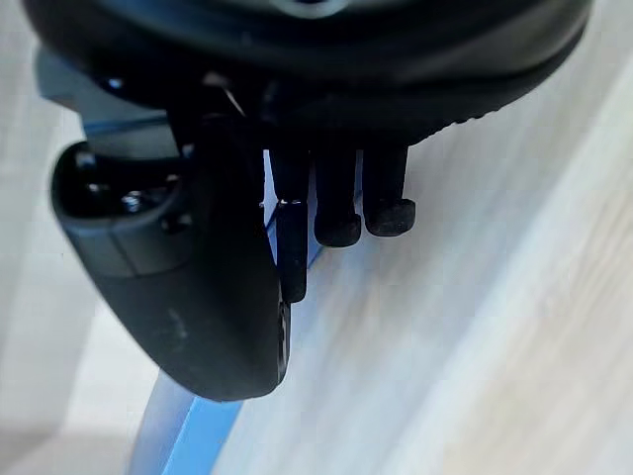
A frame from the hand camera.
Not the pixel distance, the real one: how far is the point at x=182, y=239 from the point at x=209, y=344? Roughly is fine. roughly 3 centimetres
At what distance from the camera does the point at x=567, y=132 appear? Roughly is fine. It's 10 centimetres away.
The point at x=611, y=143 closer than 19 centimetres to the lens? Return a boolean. true
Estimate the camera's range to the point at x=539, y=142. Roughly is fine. Its depth is about 10 centimetres.
